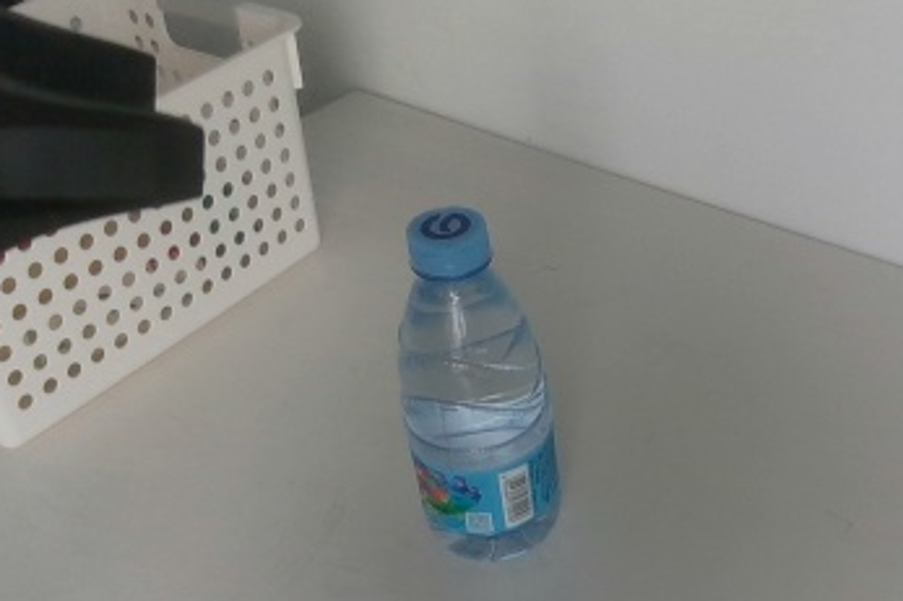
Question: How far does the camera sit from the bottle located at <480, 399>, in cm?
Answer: 47.6

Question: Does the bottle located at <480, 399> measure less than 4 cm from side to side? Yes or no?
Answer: No

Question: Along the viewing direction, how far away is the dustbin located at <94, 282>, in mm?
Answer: 616

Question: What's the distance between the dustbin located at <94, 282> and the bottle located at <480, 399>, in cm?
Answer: 26.2

